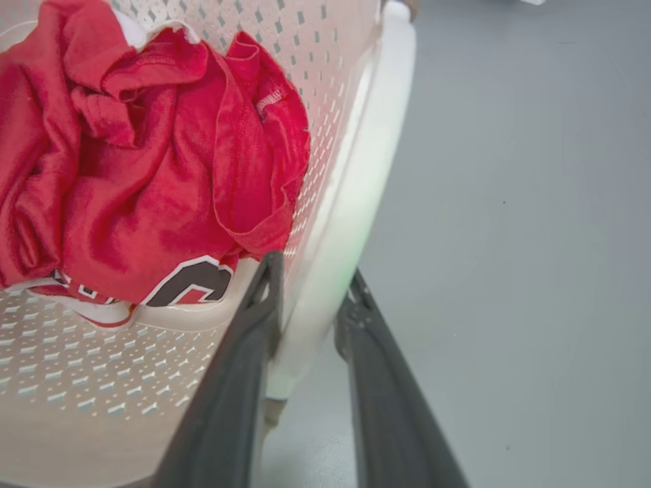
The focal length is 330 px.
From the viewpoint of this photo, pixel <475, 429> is thirty-six centimetres away.
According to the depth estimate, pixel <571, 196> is thirty-nine centimetres from the camera.
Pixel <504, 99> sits thirty-nine centimetres from the camera.
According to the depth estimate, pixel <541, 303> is thirty-eight centimetres from the camera.
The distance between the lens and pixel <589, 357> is thirty-eight centimetres.
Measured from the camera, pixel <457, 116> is thirty-eight centimetres away.
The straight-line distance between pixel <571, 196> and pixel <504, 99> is thirteen centimetres.
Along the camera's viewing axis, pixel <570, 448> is thirty-seven centimetres out.
